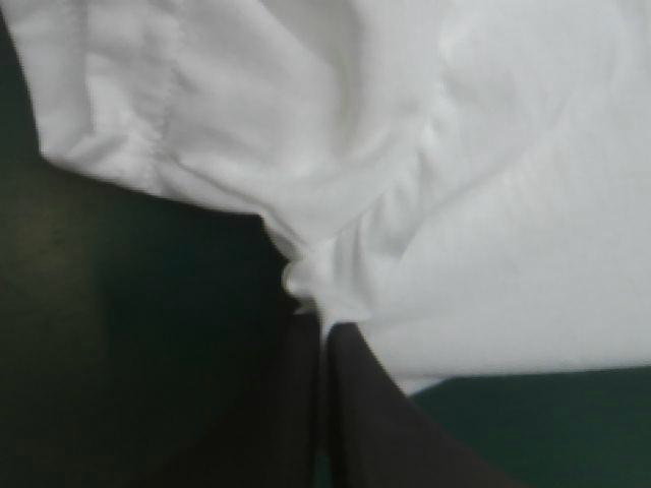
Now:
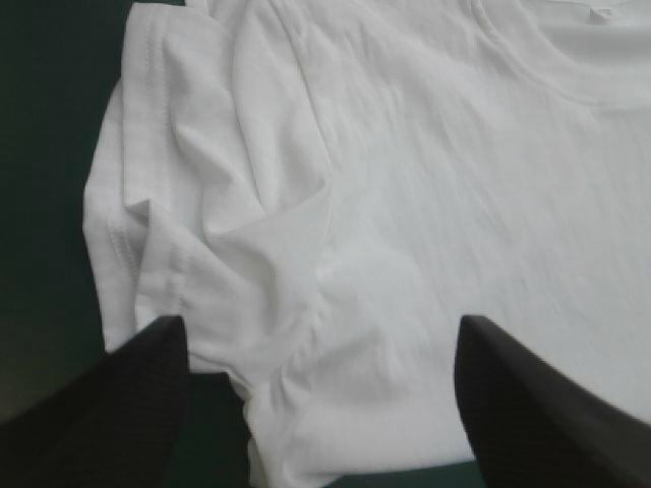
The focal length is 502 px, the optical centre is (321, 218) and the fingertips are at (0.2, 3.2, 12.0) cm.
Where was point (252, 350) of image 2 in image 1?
[309, 182]
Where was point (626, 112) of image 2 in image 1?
out of view
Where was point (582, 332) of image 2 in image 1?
out of view
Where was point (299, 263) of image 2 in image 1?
[407, 18]
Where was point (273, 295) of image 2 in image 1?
[353, 83]
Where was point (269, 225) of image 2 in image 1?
out of view
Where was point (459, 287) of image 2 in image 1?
out of view
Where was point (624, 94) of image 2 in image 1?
out of view
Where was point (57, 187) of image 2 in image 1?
out of view
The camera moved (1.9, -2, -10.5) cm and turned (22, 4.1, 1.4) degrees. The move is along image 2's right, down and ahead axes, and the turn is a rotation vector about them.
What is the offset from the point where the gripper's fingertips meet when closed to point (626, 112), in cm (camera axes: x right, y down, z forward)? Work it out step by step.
Match in image 1: out of view, so can't triangulate
Depth by eye: about 28.0 cm
Right of the camera: about 16.8 cm
Down from the camera: about -5.9 cm
From the fingertips = (right, down, depth) - fingertips = (16.8, -5.9, 28.0) - (0.2, 3.2, 12.0) = (16.6, -9.1, 16.0) cm
Would closing now pinch that exact spot? no
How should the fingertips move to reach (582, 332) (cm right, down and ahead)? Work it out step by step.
Match in image 1: out of view, so can't triangulate
Depth by eye: about 25.2 cm
Right of the camera: about 12.9 cm
Down from the camera: about 5.7 cm
From the fingertips = (right, down, depth) - fingertips = (12.9, 5.7, 25.2) - (0.2, 3.2, 12.0) = (12.7, 2.5, 13.2) cm
Would closing now pinch that exact spot? no
